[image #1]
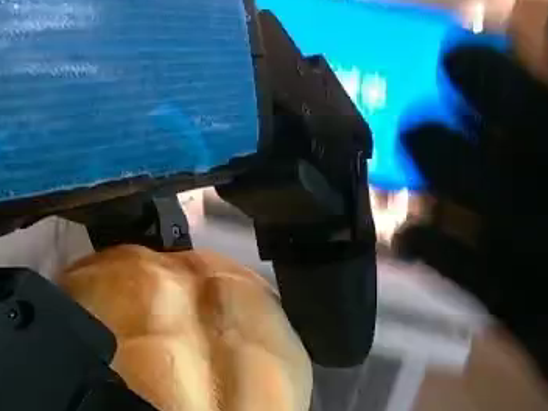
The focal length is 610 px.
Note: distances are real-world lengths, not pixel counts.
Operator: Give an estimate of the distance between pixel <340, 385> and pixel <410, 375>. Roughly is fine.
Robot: 14 centimeters
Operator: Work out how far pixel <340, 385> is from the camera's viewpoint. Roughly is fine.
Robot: 115 centimeters
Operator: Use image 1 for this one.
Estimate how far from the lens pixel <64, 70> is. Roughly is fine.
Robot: 6 centimeters
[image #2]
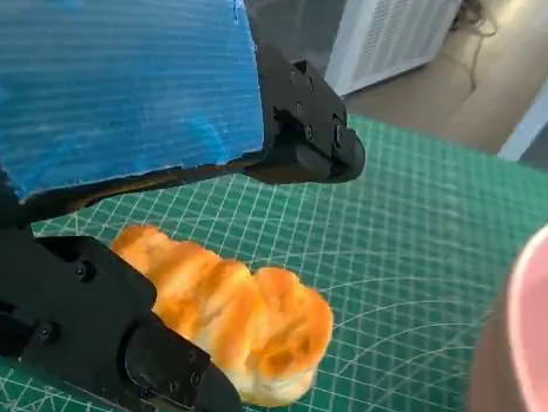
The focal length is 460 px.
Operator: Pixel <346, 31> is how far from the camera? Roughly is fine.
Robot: 139 centimeters
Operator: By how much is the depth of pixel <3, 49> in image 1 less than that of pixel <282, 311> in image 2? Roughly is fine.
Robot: 14 centimeters
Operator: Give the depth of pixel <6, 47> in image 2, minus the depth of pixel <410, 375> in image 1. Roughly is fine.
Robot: -103 centimeters
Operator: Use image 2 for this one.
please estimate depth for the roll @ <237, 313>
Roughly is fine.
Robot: 19 centimeters
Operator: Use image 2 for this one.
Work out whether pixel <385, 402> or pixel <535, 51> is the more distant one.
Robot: pixel <535, 51>
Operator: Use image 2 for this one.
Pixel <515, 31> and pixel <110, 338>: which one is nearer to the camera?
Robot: pixel <110, 338>
